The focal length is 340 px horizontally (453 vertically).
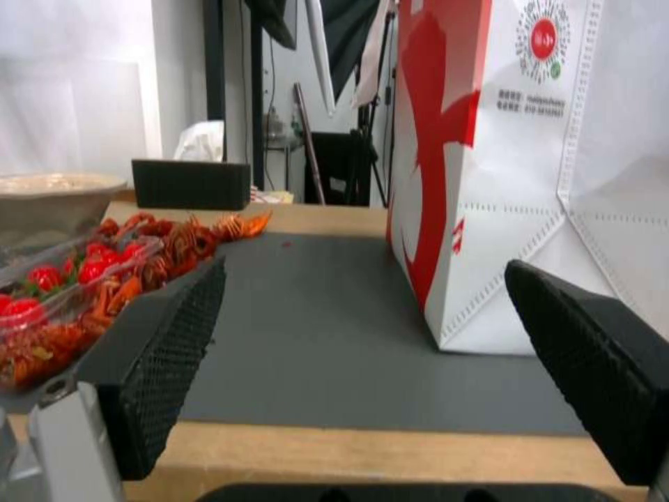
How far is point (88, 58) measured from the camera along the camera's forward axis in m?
0.77

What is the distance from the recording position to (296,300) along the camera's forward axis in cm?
37.4

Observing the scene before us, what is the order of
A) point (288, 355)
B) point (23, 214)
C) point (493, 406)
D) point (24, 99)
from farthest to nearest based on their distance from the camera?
point (24, 99) > point (23, 214) > point (288, 355) > point (493, 406)

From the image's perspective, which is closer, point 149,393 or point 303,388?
point 149,393

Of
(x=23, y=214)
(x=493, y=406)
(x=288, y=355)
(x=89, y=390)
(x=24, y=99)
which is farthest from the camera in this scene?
(x=24, y=99)

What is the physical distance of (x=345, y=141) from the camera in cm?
271.8

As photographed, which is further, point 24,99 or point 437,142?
point 24,99

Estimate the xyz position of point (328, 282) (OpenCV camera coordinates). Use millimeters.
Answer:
(-9, 28, 422)

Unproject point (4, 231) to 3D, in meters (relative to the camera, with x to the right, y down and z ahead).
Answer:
(-0.455, -0.022, 0.461)

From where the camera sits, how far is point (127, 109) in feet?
2.50

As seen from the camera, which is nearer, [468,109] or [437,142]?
[468,109]

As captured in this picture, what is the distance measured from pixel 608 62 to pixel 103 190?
585mm

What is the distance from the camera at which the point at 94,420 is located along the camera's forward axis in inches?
2.61

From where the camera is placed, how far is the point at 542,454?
0.20 meters

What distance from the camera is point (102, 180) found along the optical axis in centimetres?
54.5

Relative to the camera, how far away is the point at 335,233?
2.017 ft

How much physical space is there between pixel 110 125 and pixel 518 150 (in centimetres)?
85.0

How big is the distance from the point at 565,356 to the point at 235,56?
121.0 cm

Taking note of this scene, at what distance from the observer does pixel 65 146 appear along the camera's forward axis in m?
0.82

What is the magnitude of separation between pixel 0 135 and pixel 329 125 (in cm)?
218.9

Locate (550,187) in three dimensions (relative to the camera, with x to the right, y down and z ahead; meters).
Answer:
(0.170, -0.039, 0.266)

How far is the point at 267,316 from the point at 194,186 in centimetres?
48.1
